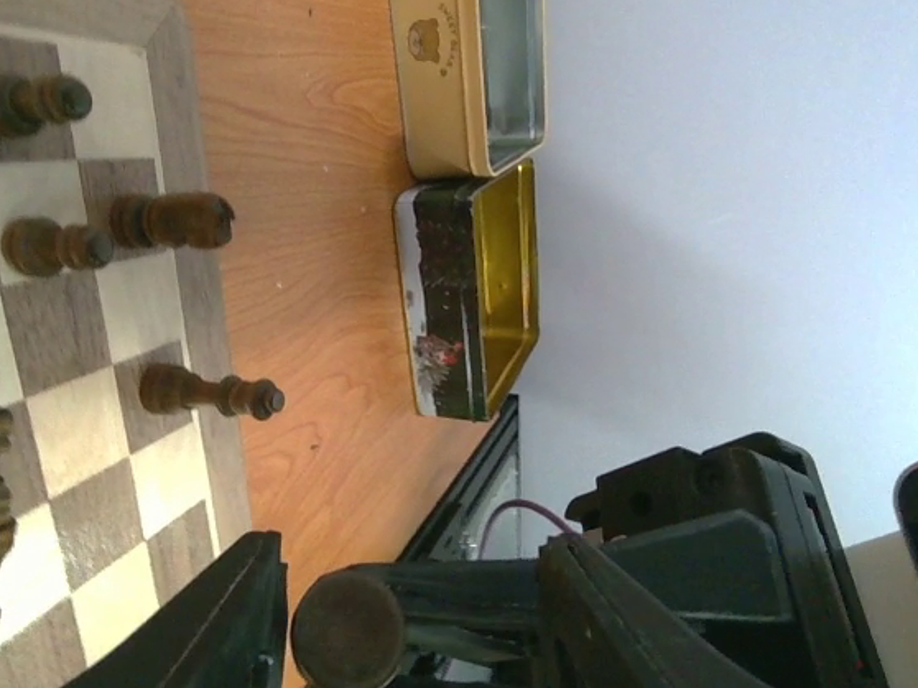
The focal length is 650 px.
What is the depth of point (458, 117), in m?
0.414
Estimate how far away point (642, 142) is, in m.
0.616
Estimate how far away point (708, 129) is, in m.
0.591
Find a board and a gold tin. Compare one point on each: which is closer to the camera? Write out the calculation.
Board: pixel (130, 496), depth ≈ 20.7 cm
Gold tin: pixel (466, 232), depth ≈ 41.3 cm
Comparison: 20.7 < 41.3
Closer to the camera: board
